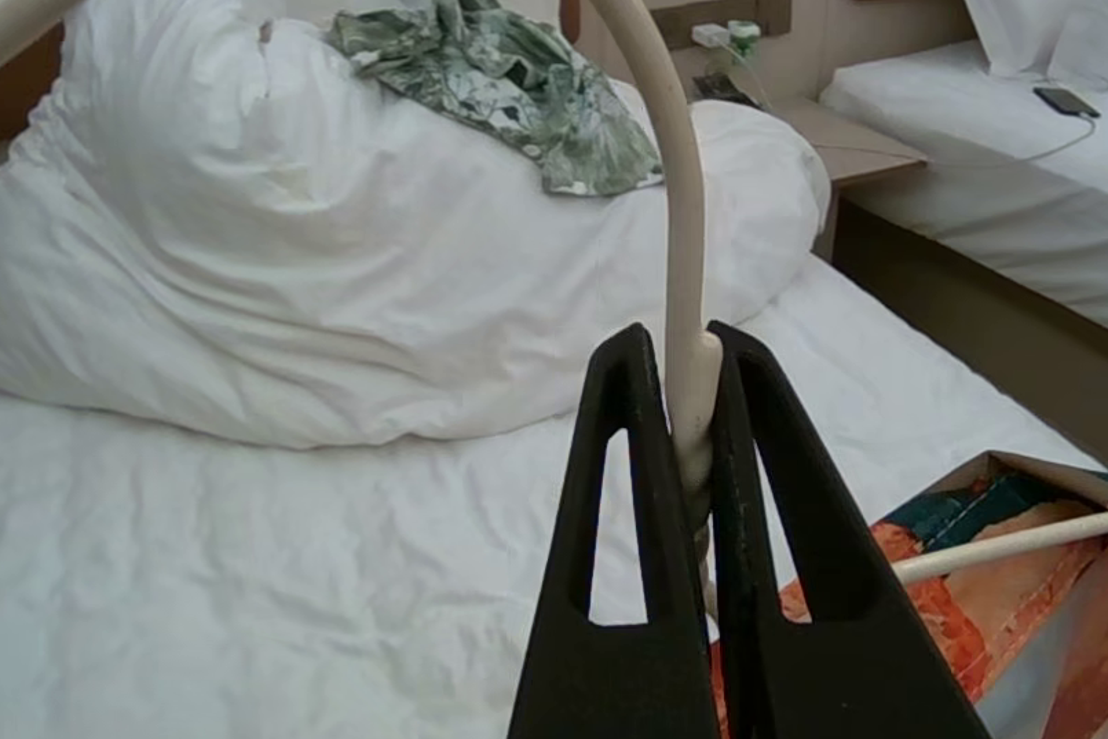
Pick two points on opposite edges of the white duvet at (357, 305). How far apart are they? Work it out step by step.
Physical size ≈ 69.8 cm
Edge pixels: (30, 124), (554, 414)
Size in pixels = √((554 − 30)² + (414 − 124)²) = 599 px
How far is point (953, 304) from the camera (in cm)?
186.0
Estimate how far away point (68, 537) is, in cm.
84.3
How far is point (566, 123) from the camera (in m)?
0.947
